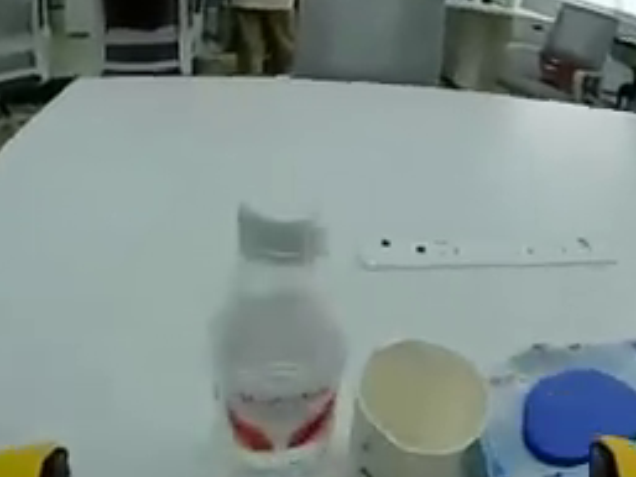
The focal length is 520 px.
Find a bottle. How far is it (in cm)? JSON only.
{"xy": [275, 332], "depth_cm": 18.8}
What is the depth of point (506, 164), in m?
0.696
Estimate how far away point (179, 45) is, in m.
2.297
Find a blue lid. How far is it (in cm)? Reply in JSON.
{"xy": [577, 406], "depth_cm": 30.8}
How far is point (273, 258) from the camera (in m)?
0.174
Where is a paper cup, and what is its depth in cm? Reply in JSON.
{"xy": [424, 394], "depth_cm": 25.5}
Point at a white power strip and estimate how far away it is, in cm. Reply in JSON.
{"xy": [379, 253], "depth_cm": 47.2}
